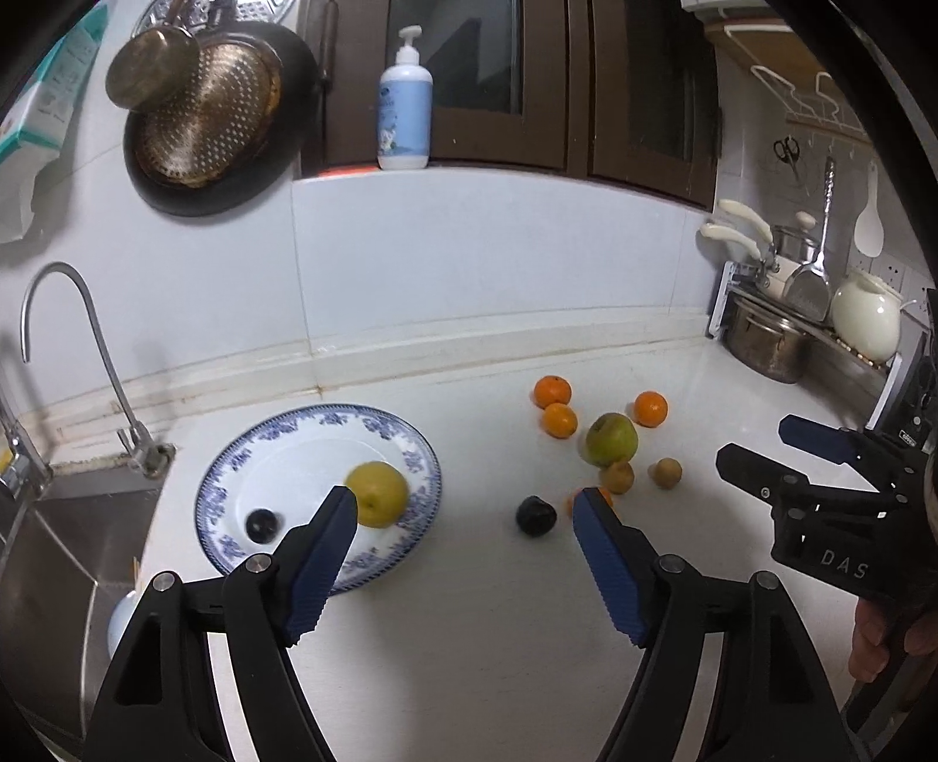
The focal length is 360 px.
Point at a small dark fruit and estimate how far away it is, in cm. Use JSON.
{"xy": [535, 517], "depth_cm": 24.4}
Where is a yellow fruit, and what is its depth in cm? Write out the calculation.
Pixel: (382, 493)
Edge pixels: (368, 462), (390, 525)
Apparent size = √((390 − 368)² + (525 − 462)²) = 67 px
Actual size ≈ 4.7 cm
Depth = focal length × actual size / apparent size = 360 × 4.7 / 67 = 25.3 cm
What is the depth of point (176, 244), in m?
0.272
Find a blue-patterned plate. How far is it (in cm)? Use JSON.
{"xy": [281, 466], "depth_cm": 29.8}
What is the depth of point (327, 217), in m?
0.327
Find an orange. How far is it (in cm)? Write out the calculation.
Pixel: (551, 390)
Edge pixels: (533, 394), (570, 387)
Apparent size = √((570 − 533)² + (394 − 387)²) = 38 px
Actual size ≈ 4.2 cm
Depth = focal length × actual size / apparent size = 360 × 4.2 / 38 = 39.8 cm
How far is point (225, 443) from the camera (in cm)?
32.7
